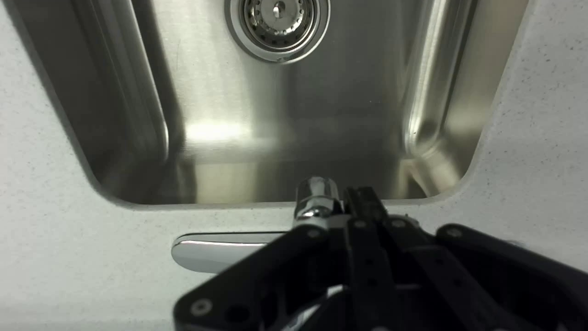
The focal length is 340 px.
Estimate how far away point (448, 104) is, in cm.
39.0
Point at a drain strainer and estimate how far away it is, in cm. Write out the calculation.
Position in the image: (278, 26)
Edges: (232, 31), (325, 31)
Span in the image = 325 - 232 = 93 px
Physical span ~ 11.6 cm
Depth = focal length * physical span / span in the image = 340 * 11.6 / 93 = 42.4 cm
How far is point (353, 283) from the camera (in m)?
0.088
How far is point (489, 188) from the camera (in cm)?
34.4
